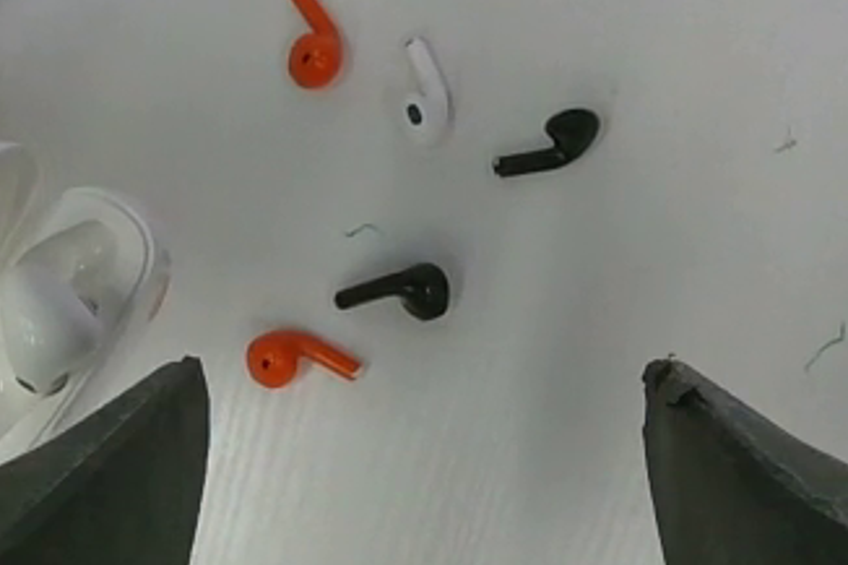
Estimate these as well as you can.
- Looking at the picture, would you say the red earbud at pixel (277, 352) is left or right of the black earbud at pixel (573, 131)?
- left
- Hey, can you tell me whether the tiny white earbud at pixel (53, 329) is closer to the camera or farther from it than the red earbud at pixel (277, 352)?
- closer
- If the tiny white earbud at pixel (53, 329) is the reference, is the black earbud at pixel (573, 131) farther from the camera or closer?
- farther
